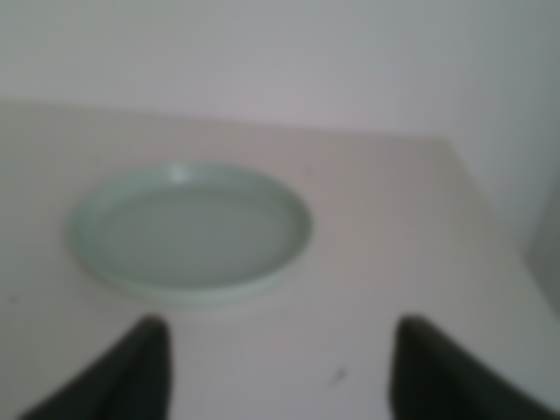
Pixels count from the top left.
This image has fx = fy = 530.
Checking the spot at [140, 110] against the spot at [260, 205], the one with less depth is the spot at [260, 205].
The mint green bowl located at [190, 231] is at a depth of 41.5cm.
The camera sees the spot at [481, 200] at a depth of 50.9cm.
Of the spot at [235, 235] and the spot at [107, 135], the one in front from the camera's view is the spot at [235, 235].
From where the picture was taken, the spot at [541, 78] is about 60.2cm away.
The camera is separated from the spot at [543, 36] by 57.8cm.
